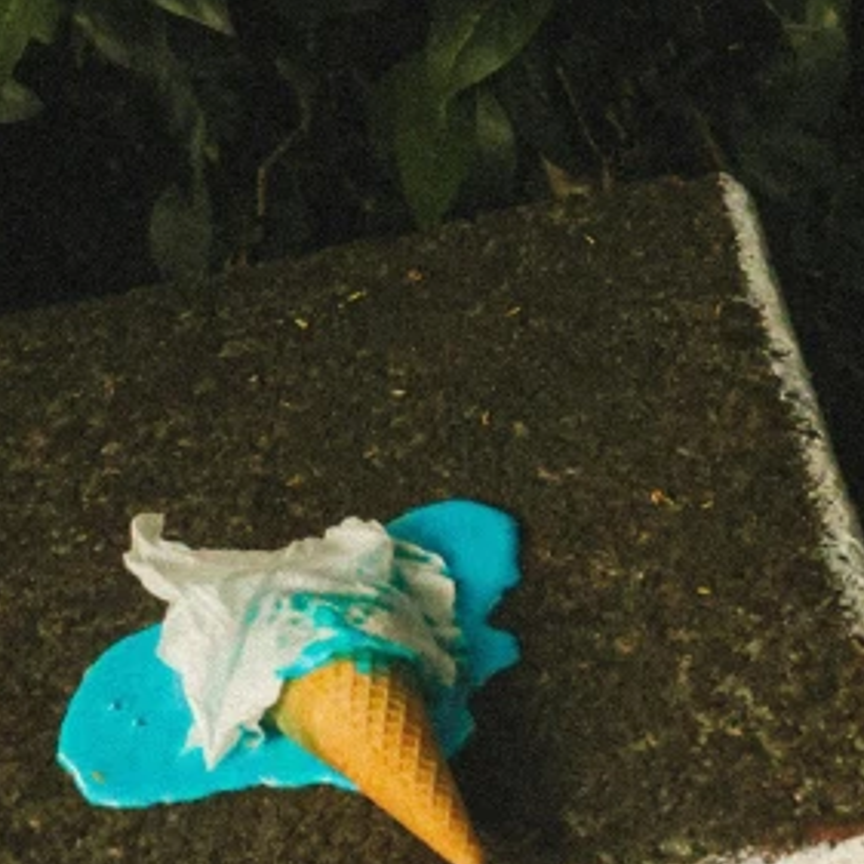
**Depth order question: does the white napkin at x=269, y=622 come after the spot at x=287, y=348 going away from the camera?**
no

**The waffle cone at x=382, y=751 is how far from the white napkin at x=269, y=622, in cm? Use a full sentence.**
The segment joining the white napkin at x=269, y=622 and the waffle cone at x=382, y=751 has a length of 8.9 cm.

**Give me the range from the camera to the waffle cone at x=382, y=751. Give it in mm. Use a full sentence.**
The z-distance from the camera to the waffle cone at x=382, y=751 is 1354 mm.

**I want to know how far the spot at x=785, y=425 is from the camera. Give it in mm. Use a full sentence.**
The z-distance from the camera to the spot at x=785, y=425 is 1548 mm.

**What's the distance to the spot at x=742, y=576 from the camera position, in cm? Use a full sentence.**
The camera sees the spot at x=742, y=576 at a depth of 147.1 cm.

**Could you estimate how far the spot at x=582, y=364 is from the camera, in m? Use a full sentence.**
In camera coordinates, the spot at x=582, y=364 has a depth of 1.609 m.

